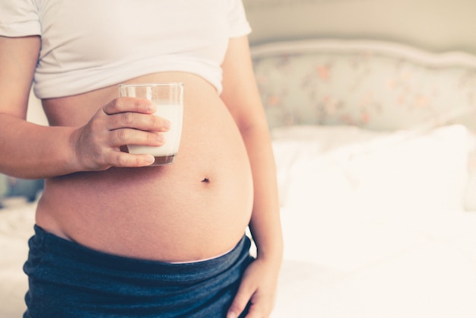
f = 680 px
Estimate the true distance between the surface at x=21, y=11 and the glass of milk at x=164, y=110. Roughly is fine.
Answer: They're about 282 mm apart.
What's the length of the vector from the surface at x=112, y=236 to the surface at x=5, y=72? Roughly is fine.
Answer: It comes to 265 mm.
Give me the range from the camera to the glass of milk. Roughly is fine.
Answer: Looks like 830 mm.
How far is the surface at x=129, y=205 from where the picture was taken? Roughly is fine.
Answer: Looks like 927 mm.
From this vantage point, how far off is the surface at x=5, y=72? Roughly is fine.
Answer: It's 928 mm away.
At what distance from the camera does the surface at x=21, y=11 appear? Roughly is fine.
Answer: 948 mm, roughly.
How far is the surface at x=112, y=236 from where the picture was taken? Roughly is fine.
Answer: 930 mm, roughly.
